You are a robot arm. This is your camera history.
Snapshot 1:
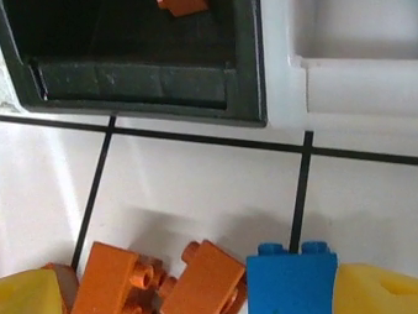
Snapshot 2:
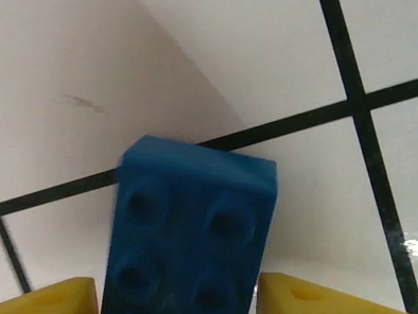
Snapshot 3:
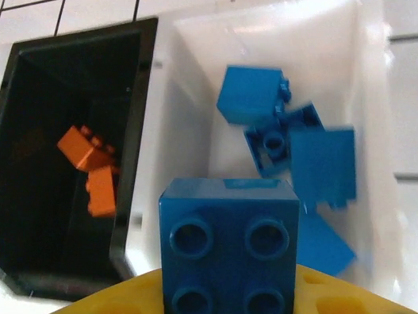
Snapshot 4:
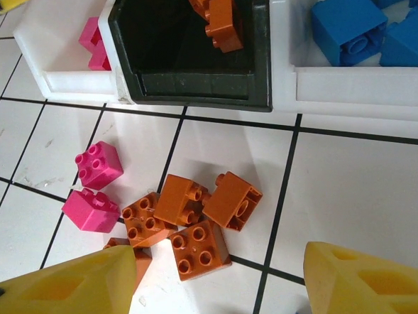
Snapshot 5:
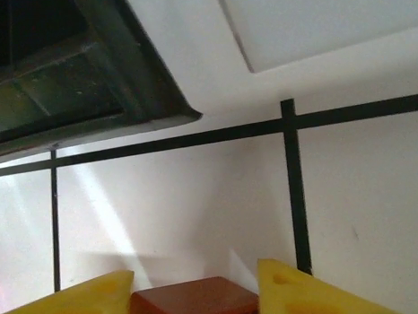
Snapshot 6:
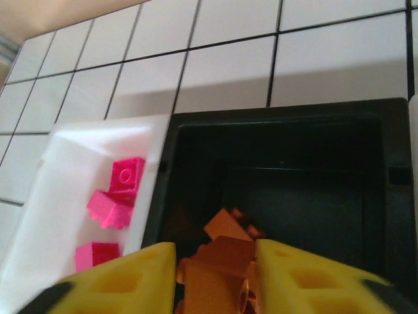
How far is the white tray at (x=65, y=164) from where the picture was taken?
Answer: around 21.6 cm
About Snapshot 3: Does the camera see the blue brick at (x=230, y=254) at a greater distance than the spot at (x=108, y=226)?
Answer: no
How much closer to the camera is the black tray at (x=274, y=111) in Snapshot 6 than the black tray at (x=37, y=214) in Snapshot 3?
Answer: 10.5 cm
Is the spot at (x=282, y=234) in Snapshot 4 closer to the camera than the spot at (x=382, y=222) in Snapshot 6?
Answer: no
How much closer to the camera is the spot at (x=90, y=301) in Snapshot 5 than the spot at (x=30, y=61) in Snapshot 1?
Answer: 14.5 cm
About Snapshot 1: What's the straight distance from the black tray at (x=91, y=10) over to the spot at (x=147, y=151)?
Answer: around 8.7 cm
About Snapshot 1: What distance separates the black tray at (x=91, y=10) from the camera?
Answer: around 25.9 cm
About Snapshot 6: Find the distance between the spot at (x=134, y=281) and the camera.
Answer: around 6.7 cm
